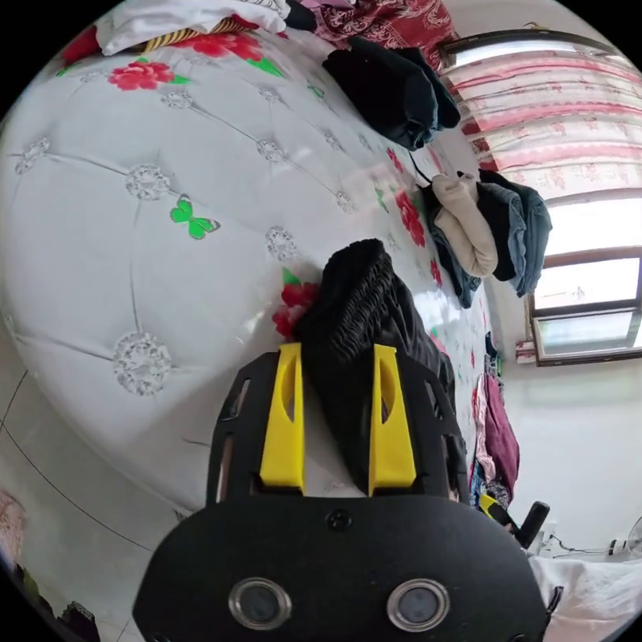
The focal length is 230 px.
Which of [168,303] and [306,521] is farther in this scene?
[168,303]

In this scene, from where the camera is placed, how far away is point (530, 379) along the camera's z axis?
171.4cm

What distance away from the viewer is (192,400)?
124 mm

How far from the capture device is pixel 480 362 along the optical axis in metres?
0.95

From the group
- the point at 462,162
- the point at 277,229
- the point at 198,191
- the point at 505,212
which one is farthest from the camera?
the point at 462,162

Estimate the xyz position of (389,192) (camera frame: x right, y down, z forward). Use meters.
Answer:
(0.135, -0.271, 0.416)

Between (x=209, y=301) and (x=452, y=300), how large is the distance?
2.253 feet

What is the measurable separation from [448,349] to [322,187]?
0.49 meters

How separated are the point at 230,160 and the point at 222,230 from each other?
0.08 m

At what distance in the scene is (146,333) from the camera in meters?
0.11

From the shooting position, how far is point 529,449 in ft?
4.11

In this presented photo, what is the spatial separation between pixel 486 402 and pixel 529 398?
1449 mm

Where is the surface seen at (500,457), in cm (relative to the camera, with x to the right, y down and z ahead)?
(90.8, 68.2, 76.8)

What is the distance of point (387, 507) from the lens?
4.2 centimetres

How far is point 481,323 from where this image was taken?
1118 millimetres

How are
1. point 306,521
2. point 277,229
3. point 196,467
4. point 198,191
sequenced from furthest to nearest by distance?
point 277,229, point 198,191, point 196,467, point 306,521

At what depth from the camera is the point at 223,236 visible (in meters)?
0.16

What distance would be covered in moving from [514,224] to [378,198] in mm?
396

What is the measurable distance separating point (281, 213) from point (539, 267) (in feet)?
2.57

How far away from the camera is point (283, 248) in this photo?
7.93 inches

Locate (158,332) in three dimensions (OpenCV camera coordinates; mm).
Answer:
(-99, 4, 117)

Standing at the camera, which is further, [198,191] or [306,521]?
[198,191]

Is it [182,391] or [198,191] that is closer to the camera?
[182,391]
